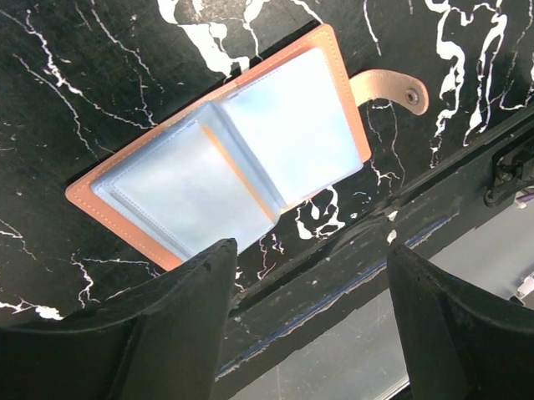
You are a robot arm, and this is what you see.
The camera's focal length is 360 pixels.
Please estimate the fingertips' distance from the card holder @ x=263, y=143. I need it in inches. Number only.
3.3

